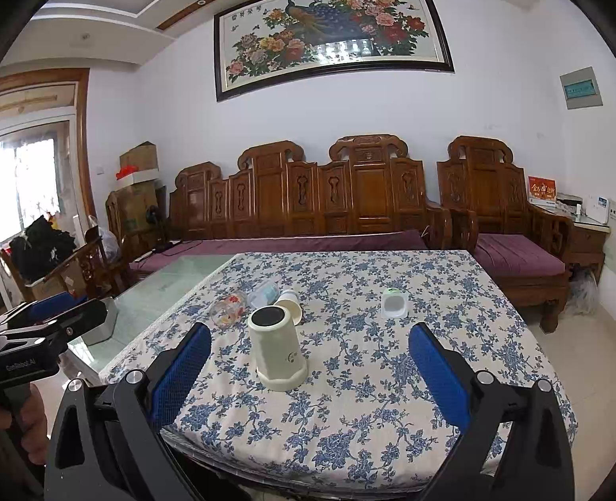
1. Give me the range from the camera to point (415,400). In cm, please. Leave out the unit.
31.0
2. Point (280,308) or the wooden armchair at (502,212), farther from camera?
wooden armchair at (502,212)
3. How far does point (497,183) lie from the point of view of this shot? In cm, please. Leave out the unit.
123.5
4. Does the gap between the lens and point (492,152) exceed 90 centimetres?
Yes.
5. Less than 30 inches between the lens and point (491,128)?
No.
